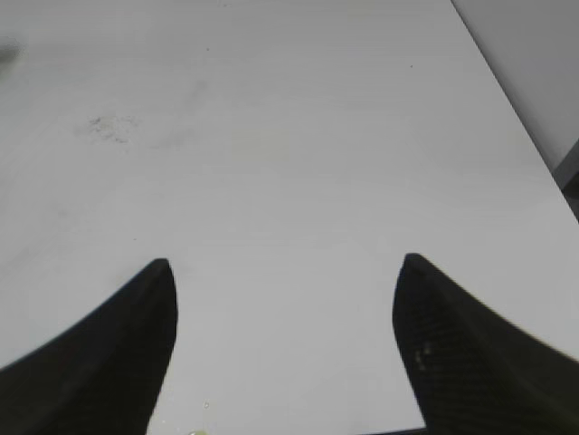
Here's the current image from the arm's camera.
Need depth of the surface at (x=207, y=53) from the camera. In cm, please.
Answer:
52.9
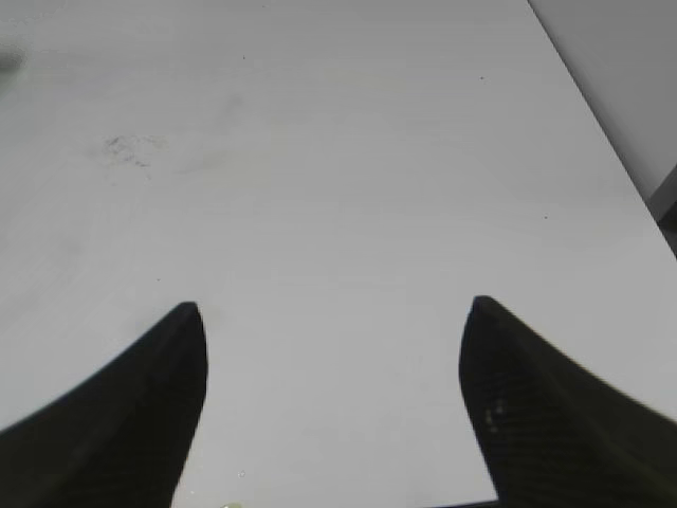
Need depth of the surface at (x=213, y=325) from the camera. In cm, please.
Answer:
35.9
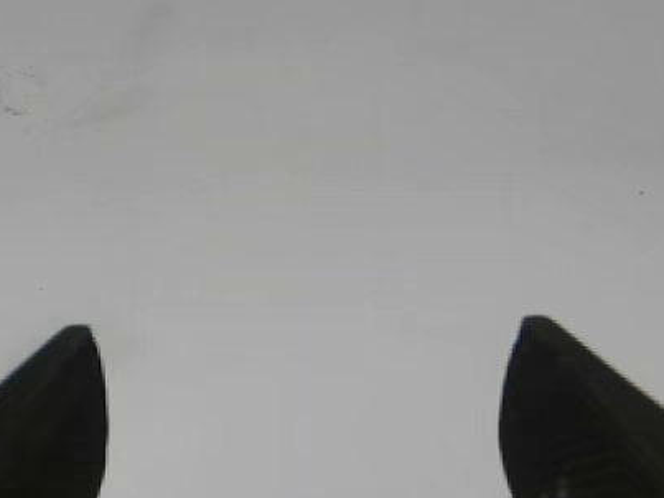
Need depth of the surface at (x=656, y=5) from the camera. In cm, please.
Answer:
48.9
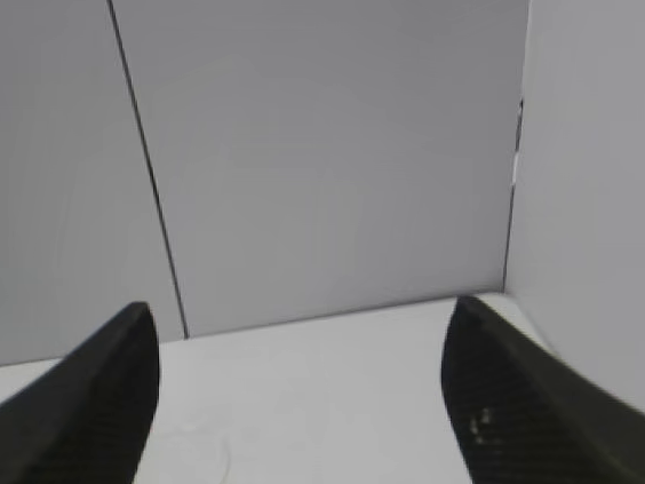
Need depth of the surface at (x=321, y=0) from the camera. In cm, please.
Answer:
50.7
